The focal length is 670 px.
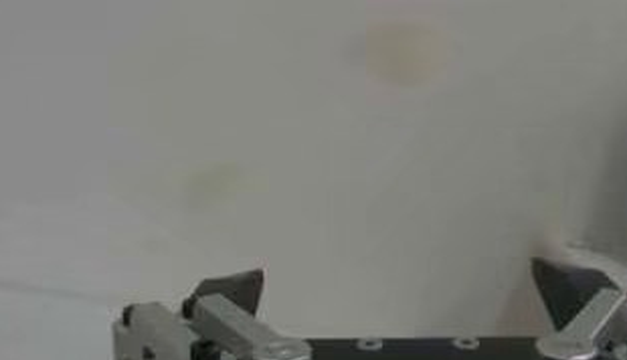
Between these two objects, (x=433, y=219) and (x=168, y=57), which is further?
(x=433, y=219)

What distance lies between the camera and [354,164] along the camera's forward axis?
738 mm

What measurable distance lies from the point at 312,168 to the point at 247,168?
7.0 centimetres

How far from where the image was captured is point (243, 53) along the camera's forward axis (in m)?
0.695

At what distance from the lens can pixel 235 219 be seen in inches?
28.91

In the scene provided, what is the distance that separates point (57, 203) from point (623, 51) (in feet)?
2.134

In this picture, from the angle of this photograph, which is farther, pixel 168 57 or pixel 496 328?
pixel 496 328

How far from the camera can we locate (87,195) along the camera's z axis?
70.7 centimetres

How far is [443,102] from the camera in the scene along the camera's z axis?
735 millimetres

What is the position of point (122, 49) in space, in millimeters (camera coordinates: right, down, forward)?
(-191, -132, 679)

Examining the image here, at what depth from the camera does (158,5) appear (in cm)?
67.4

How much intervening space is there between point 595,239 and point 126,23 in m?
0.593

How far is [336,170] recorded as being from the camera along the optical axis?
2.419 feet

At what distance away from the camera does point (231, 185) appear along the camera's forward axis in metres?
0.725

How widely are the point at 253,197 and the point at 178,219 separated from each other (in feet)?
0.267

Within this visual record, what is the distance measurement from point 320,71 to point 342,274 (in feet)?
0.753

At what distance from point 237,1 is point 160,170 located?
0.635 feet

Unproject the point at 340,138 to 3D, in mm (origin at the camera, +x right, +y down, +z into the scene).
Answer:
(31, -46, 730)

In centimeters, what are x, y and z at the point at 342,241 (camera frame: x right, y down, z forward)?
(3.4, 6.8, 75.7)

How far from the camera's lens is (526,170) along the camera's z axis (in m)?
0.767
